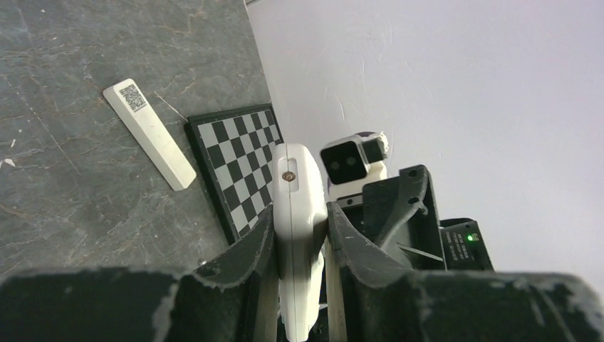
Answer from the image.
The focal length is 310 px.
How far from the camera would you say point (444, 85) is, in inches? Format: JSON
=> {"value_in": 27.7}
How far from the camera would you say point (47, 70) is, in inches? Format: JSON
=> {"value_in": 11.8}
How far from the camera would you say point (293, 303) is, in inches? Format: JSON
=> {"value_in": 4.8}
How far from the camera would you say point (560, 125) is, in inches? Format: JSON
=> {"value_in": 25.4}
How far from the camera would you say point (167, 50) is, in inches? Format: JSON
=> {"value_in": 18.5}
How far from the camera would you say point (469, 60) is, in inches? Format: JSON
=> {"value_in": 26.8}
